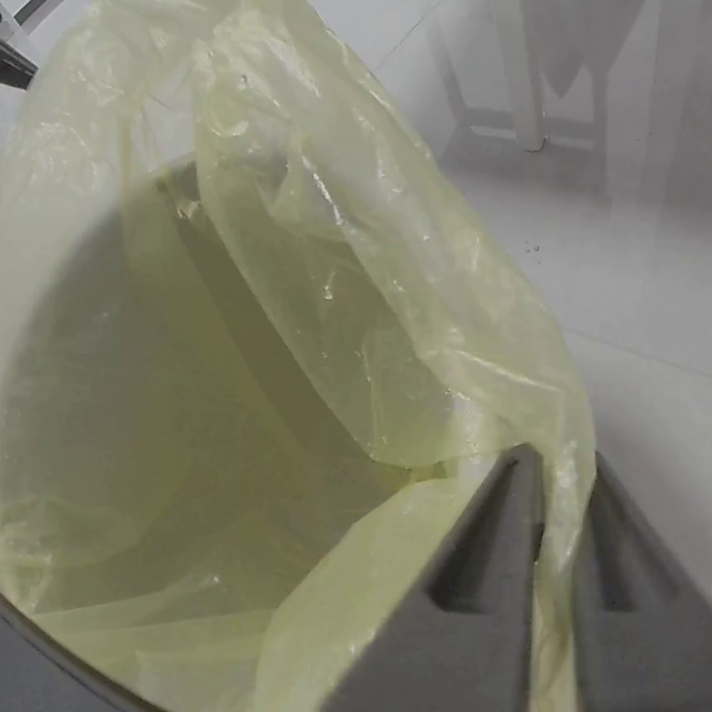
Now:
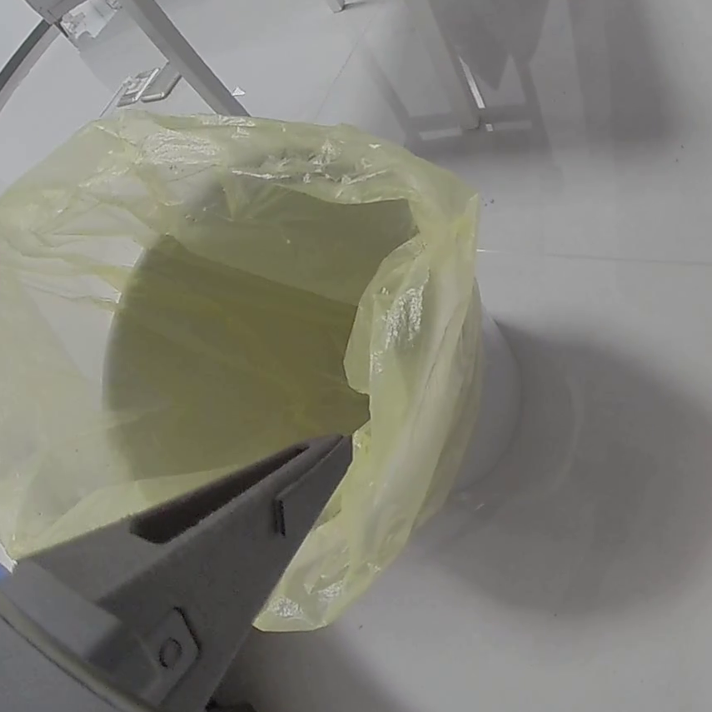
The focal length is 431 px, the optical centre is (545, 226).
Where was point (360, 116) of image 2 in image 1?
[411, 93]
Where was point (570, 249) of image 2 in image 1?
[617, 334]
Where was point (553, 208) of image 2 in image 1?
[608, 276]
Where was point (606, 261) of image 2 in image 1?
[658, 361]
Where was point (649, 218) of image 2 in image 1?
out of view
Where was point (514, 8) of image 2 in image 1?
[608, 18]
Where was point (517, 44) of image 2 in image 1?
[605, 60]
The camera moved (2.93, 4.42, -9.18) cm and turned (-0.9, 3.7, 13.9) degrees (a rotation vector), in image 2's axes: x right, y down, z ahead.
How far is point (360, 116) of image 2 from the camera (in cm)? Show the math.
Same point in image 1: (411, 93)
Lens distortion: too large to triangulate
Depth by eye ≈ 58.9 cm
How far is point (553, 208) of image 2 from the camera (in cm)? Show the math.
Same point in image 1: (608, 276)
Lens distortion: small
With the camera's turn undone = (608, 276) rotated by (0.9, -3.7, -13.9) degrees = (589, 256)
Shift in y = 256 − 208 = 48 px
Pixels from centre = 256 − 226 = 30 px
Depth = (focal length × move down − pixels from centre × move ahead) ÷ shift = (431 × 4.42 − 30 × (-9.18)) ÷ 48 = (1905.02 − (-275.4)) ÷ 48 = 2180.42 ÷ 48 = 45.4 cm
